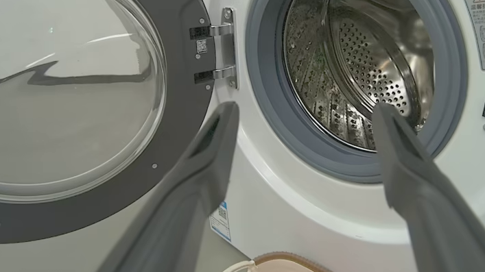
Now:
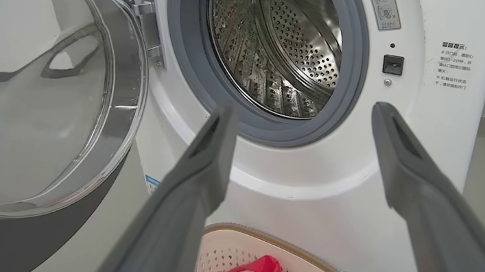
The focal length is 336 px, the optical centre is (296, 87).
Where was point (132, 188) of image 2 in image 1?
hidden
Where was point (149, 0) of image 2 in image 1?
[229, 21]
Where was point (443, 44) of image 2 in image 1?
out of view
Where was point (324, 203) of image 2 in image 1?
[397, 249]
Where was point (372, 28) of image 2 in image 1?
[474, 66]
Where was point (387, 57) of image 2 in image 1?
out of view
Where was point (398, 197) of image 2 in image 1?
on the gripper
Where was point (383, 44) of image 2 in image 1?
out of view
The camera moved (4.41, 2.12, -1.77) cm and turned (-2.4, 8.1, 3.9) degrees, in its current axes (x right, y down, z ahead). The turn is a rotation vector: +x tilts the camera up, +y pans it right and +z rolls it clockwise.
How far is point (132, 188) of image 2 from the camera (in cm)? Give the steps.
Same point in image 1: hidden, so can't triangulate
Depth by eye ~ 90.0 cm
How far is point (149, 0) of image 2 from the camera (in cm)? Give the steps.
Same point in image 1: (229, 21)
Lens distortion: small
Corrected for the turn = (229, 21) rotated by (2.4, -8.1, -3.9) degrees = (172, 10)
Disparity in x = 172 - 149 = 23 px
Pixels from centre = 172 - 296 = -124 px
Depth = (focal length * move right - pixels from centre * move ahead) / disparity = (336 * 4.41 - (-124) * (-1.77)) / 23 = (1481.76 - 219.48) / 23 = 1262.28 / 23 = 54.9 cm
